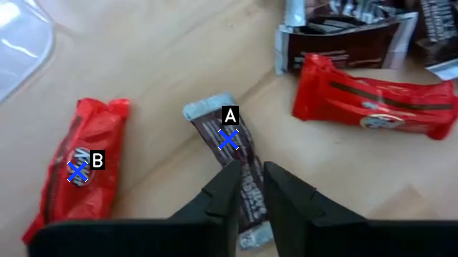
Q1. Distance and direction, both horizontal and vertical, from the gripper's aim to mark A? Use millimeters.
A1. 12 millimeters to the left / 5 millimeters up

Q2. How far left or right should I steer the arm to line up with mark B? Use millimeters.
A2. 96 millimeters to the left

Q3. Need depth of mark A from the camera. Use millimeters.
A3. 133 millimeters

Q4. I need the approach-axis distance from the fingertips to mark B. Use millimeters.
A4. 17 millimeters

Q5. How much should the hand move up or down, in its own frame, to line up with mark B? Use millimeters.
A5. 10 millimeters down

